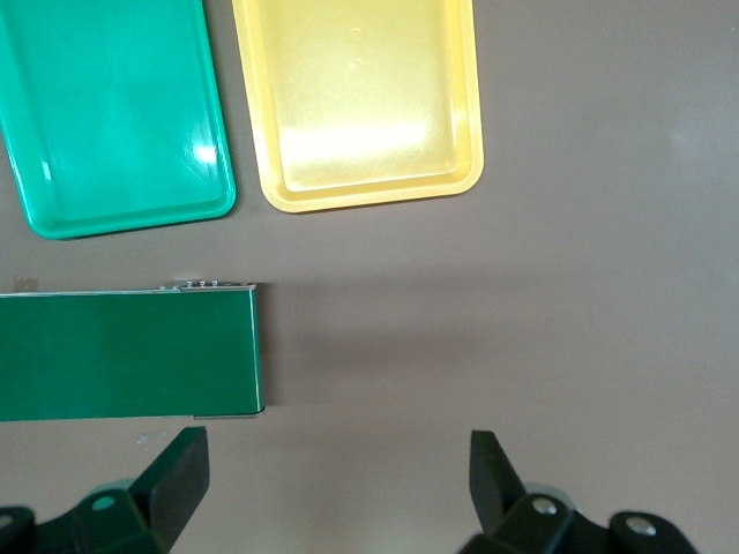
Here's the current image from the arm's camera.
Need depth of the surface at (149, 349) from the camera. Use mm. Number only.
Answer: 511
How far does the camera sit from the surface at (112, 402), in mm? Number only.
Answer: 517
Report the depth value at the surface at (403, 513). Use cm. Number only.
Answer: 63.3
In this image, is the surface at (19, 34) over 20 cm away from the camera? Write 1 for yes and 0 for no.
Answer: 1
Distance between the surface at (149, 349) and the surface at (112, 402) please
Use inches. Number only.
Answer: 3.1
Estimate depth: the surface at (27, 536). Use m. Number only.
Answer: 0.099
